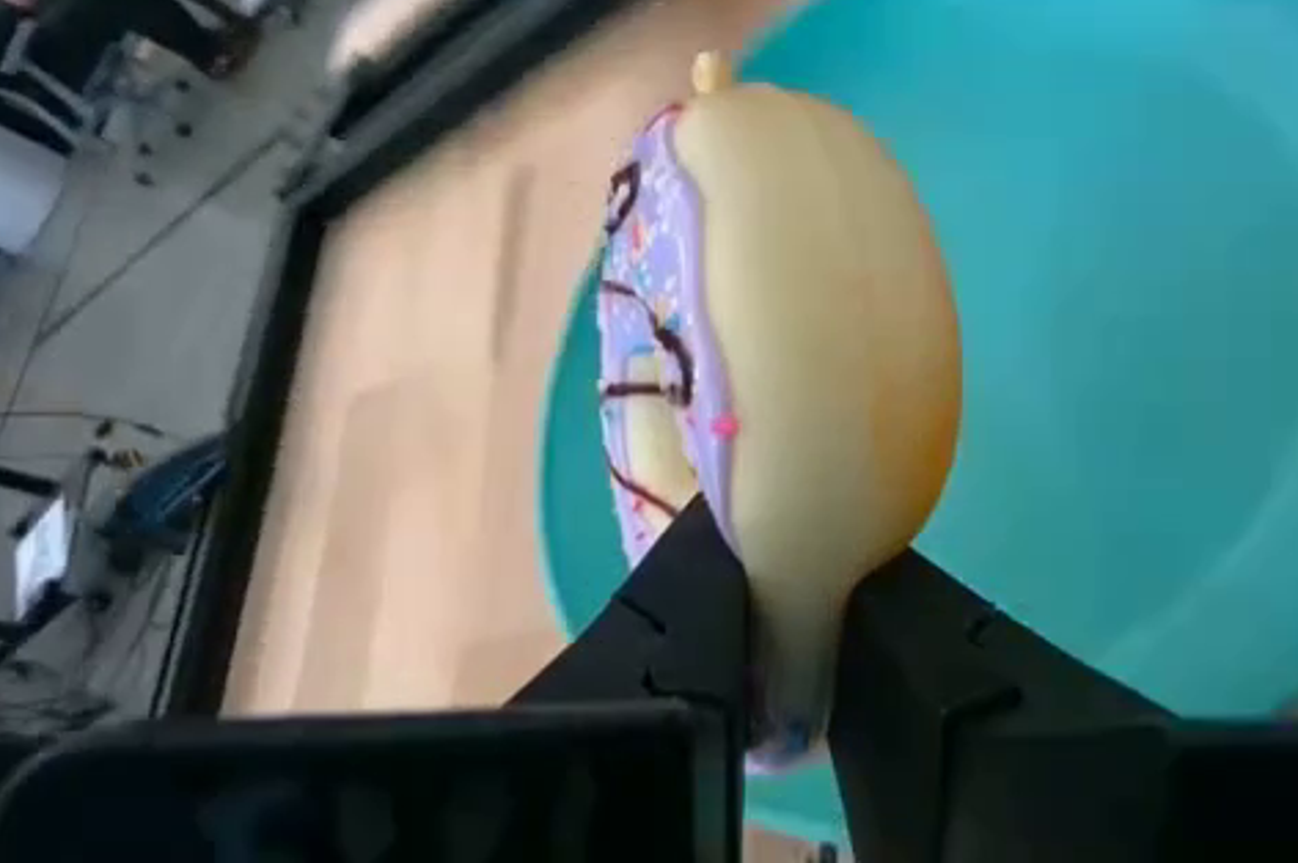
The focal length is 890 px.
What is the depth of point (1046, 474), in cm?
16.4
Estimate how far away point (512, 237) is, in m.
0.327
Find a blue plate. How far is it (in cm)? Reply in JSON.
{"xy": [1172, 67], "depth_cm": 17.5}
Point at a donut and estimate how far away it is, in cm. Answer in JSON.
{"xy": [774, 303], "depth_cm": 7.7}
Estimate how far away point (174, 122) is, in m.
4.123
